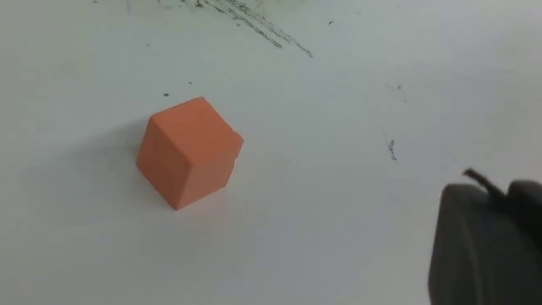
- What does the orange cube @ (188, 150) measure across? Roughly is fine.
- 2 in
